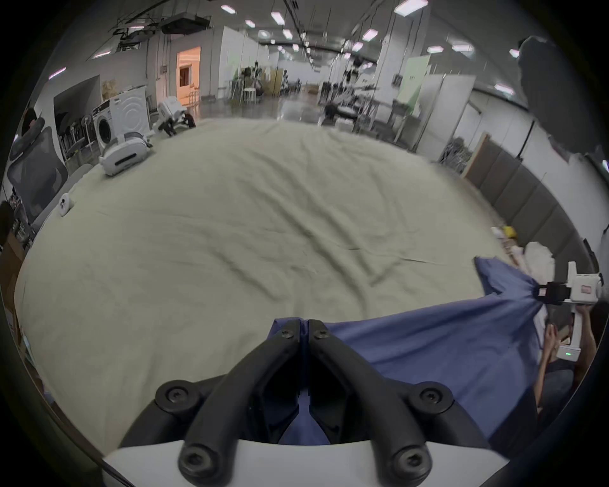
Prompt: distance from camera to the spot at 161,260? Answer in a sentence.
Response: The camera is separated from the spot at 161,260 by 19.3 centimetres.

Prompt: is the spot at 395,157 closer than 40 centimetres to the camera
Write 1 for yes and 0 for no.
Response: 0

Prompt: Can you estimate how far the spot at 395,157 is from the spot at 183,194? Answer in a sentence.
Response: A string stretched from the spot at 183,194 to the spot at 395,157 would measure 77.0 centimetres.

